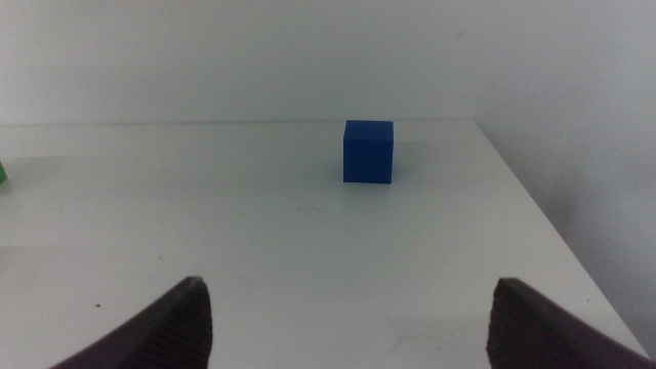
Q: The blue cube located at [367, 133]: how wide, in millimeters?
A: 49mm.
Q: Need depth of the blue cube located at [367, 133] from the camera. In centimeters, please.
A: 47.5cm.
